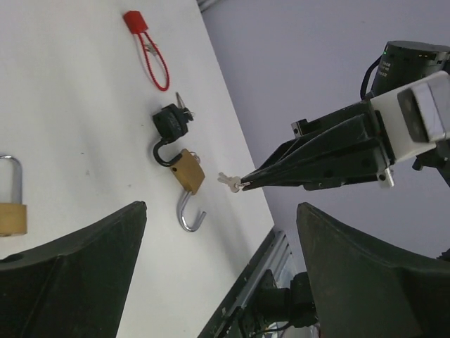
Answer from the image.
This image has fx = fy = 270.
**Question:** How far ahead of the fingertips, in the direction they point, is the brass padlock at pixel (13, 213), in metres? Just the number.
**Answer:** 0.038

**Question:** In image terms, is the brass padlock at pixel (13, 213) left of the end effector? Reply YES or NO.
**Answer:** YES

